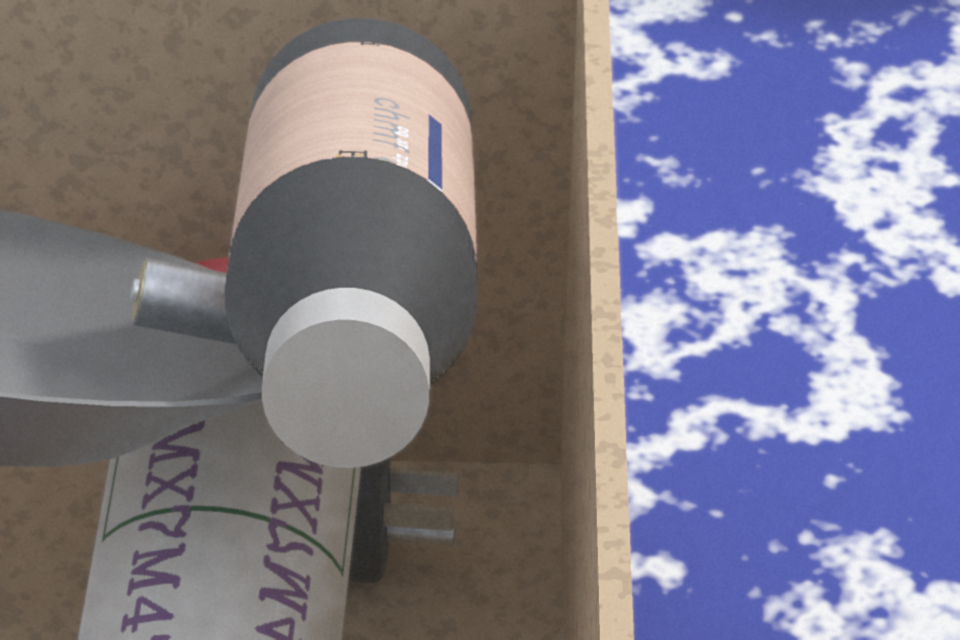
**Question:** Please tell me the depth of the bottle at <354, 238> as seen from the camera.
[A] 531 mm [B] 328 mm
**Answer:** [A]

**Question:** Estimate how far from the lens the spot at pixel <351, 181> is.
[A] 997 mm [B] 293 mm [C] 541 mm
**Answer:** [C]

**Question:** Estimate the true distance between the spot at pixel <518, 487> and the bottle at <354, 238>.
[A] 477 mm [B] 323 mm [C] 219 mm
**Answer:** [C]

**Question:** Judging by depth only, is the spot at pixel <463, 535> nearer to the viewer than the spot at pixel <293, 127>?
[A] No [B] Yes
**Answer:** [A]

